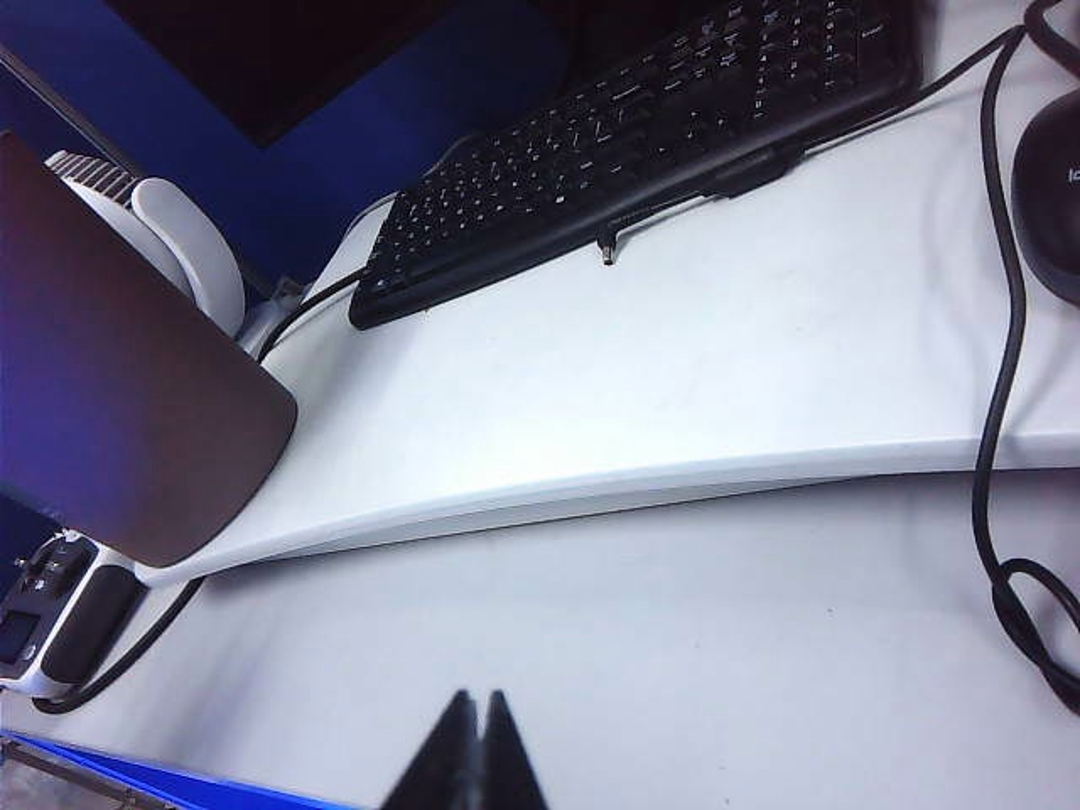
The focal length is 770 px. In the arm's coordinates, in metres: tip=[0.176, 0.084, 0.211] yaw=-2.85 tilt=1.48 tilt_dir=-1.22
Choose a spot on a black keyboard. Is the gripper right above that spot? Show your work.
Black keyboard: at (711, 113)
Going straight down, the gripper lands: below the picture
Error right in the picture ≈ 0.046 m
Error up in the picture ≈ 0.389 m
Picture right, in the arm's axes = (cos(yaw), sin(yaw)) = (cos(-2.85), sin(-2.85)) = (-0.958, -0.287)
Picture up, in the arm's axes = (-sin(yaw), cos(yaw)) = (0.287, -0.958)
Move = error right · picture right + error up · picture up = 0.046 · (-0.958, -0.287) + 0.389 · (0.287, -0.958) = (0.068, -0.386) m
New position = tip + move = (0.176, 0.084) + (0.068, -0.386) = (0.244, -0.302) m
Length of the move = √(0.068² + (-0.386)²) = 0.392 m
Lined up (within 0.02 m)? 0.392 ≥ 0.02, so no
